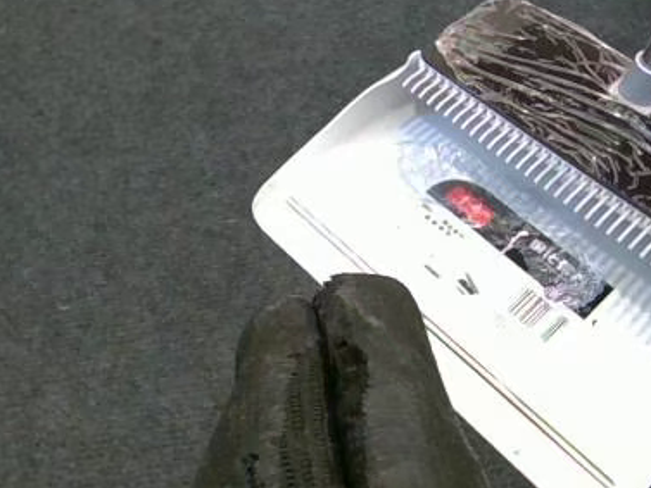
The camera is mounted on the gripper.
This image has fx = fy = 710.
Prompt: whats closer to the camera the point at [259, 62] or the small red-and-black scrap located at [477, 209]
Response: small red-and-black scrap located at [477, 209]

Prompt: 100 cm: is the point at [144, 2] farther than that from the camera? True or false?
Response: False

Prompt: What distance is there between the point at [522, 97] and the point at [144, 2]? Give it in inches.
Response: 12.5

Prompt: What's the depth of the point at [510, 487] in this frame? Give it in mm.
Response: 369

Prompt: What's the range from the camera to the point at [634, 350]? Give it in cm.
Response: 39.9

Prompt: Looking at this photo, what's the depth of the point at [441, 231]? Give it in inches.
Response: 17.2

